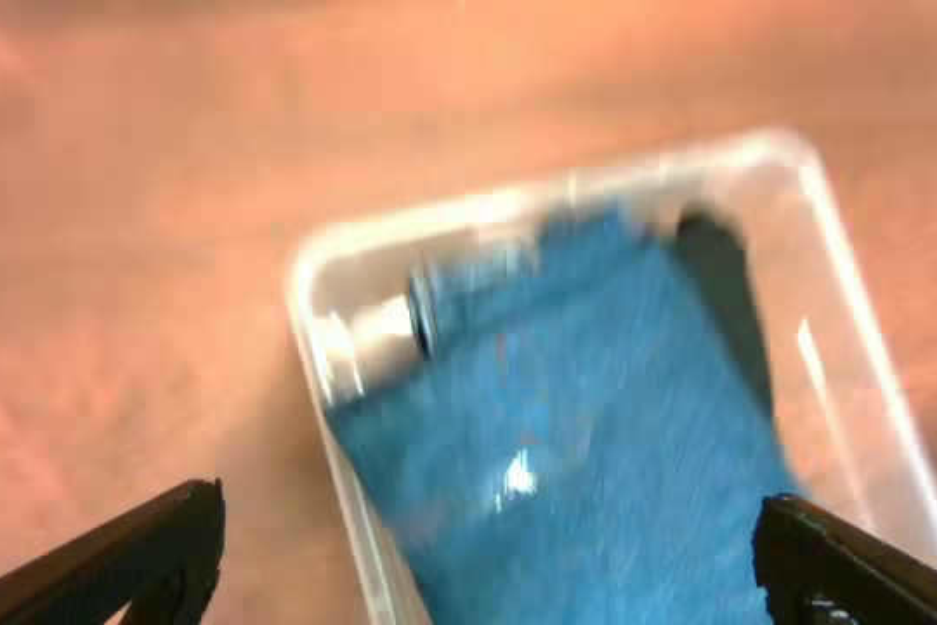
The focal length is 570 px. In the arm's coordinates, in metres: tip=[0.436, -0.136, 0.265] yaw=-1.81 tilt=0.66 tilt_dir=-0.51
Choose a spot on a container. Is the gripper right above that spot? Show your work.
Container: at (753, 174)
Spot straight below the gripper: (423, 454)
Offset right in the image ≈ 0.186 m
Offset up in the image ≈ 0.152 m
Image right, in the arm's axes = (cos(yaw), sin(yaw)) = (cos(-1.81), sin(-1.81)) = (-0.237, -0.972)
Image up, in the arm's axes = (-sin(yaw), cos(yaw)) = (0.972, -0.237)
Move = offset right × image right + offset up × image up = 0.186 × (-0.237, -0.972) + 0.152 × (0.972, -0.237) = (0.104, -0.217) m
New position = tip + move = (0.436, -0.136) + (0.104, -0.217) = (0.540, -0.353) m
Distance to move = √(0.104² + (-0.217)²) = 0.241 m
Lined up (within 0.02 m)? 0.241 ≥ 0.02, so no
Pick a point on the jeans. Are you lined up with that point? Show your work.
Jeans: at (568, 462)
Spot straight below the gripper: (423, 454)
Offset right in the image ≈ 0.059 m
Offset up in the image ≈ -0.003 m
Image right, in the arm's axes = (cos(yaw), sin(yaw)) = (cos(-1.81), sin(-1.81)) = (-0.237, -0.972)
Image up, in the arm's axes = (-sin(yaw), cos(yaw)) = (0.972, -0.237)
Move = offset right × image right + offset up × image up = 0.059 × (-0.237, -0.972) + (-0.003) × (0.972, -0.237) = (-0.017, -0.057) m
New position = tip + move = (0.436, -0.136) + (-0.017, -0.057) = (0.419, -0.193) m
Distance to move = √((-0.017)² + (-0.057)²) = 0.059 m
Lined up (within 0.02 m)? 0.059 ≥ 0.02, so no
